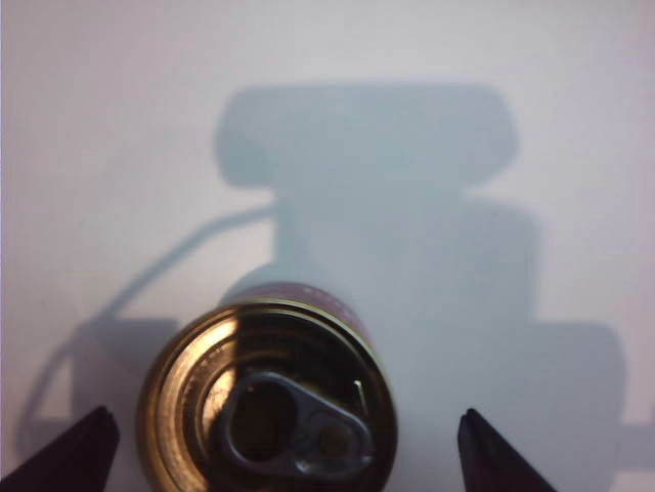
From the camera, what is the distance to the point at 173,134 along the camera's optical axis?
0.14 metres

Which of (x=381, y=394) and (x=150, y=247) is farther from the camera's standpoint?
(x=150, y=247)

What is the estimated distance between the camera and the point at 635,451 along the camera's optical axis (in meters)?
0.14

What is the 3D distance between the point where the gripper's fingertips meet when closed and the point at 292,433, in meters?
0.007

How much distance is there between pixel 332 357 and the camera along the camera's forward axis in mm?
103

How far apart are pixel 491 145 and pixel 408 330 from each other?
61mm

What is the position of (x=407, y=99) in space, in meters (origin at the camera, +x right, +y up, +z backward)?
(0.022, 0.043, -0.138)

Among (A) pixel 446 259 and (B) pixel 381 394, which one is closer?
(B) pixel 381 394

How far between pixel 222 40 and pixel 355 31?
0.129ft

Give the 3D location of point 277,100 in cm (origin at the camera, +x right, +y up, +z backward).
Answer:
(-1.6, 4.3, -13.8)

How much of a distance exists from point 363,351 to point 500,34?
0.10m

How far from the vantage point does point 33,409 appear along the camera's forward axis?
14.1 cm

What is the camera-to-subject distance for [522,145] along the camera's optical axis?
5.47 inches

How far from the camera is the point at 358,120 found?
5.46 inches

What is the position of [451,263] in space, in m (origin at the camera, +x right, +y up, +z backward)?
(0.036, -0.006, -0.140)

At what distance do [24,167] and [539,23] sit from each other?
159 millimetres

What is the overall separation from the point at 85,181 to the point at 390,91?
0.09 metres

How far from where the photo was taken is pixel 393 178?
13.9 cm

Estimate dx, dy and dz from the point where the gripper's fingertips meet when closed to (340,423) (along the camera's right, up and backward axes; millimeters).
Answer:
(10, -2, -5)

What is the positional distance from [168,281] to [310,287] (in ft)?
0.14

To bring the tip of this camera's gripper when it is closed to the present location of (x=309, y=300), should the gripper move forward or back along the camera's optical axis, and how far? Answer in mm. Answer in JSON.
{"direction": "forward", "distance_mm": 34}

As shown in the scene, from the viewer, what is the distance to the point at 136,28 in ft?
0.45

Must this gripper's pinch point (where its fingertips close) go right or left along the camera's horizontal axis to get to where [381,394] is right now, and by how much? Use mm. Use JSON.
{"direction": "right", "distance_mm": 19}

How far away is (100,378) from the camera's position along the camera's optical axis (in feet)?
0.46

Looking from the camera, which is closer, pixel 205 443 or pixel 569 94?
pixel 205 443
